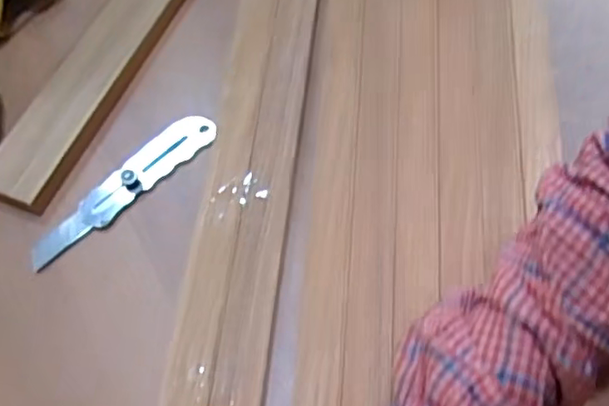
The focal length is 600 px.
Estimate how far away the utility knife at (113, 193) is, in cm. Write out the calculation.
Edges: (31, 265), (212, 120)
Actual size across the view ≈ 17.5 cm
Size in pixels = √((212 - 31)² + (265 - 120)²) = 232 px
Depth = focal length × actual size / size in pixels = 600 × 17.5 / 232 = 45.3 cm
